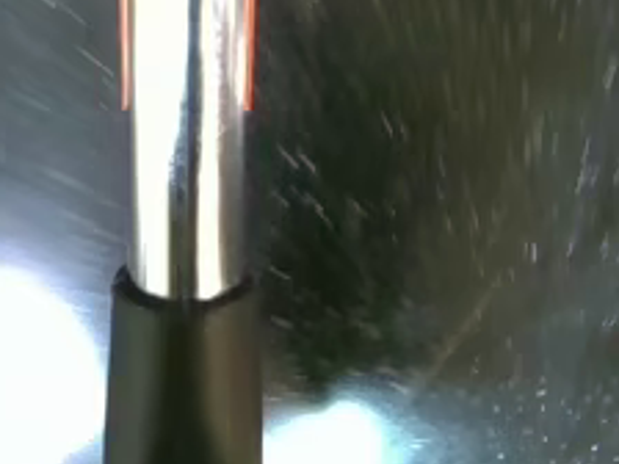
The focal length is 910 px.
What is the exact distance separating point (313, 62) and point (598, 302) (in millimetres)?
55

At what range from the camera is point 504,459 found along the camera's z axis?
14.3 cm

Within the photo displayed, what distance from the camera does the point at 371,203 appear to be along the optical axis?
0.135m

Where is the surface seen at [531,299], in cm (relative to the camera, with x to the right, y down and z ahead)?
(3.2, 1.0, 13.9)

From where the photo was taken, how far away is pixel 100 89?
0.429 ft

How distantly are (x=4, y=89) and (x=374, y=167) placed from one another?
5.6 cm

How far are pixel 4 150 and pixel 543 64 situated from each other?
0.258 feet

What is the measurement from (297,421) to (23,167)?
2.25 inches

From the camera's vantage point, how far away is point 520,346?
0.140m

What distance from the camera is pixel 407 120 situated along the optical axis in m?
0.133

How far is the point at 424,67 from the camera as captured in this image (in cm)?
13.2

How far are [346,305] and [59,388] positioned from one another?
4.7 cm

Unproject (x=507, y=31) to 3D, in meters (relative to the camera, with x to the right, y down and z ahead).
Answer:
(0.027, -0.028, 0.132)

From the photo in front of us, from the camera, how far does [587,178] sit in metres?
0.136

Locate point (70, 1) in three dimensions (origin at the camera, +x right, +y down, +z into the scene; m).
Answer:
(-0.035, -0.033, 0.128)

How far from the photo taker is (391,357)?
13.9 centimetres

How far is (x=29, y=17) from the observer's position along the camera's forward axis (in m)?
0.129
